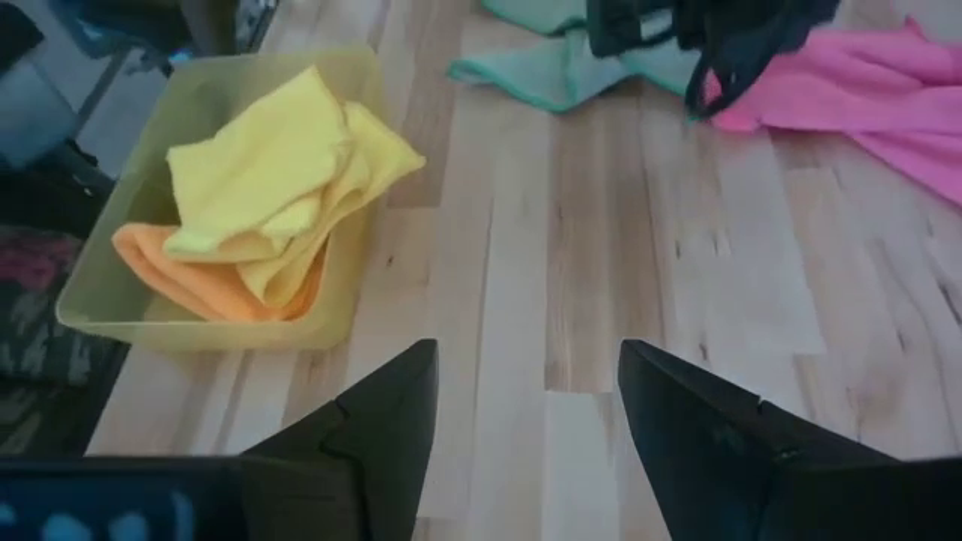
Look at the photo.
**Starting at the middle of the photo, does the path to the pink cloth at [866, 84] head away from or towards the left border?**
Away from.

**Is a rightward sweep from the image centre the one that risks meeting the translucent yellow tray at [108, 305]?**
No.

